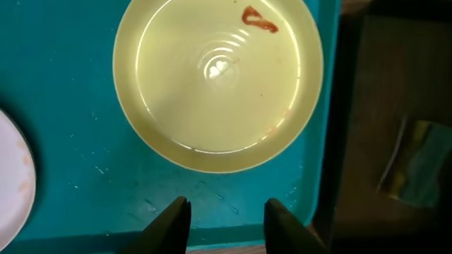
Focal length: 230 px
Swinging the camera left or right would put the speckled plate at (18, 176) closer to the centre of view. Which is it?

left

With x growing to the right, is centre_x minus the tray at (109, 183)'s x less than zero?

no

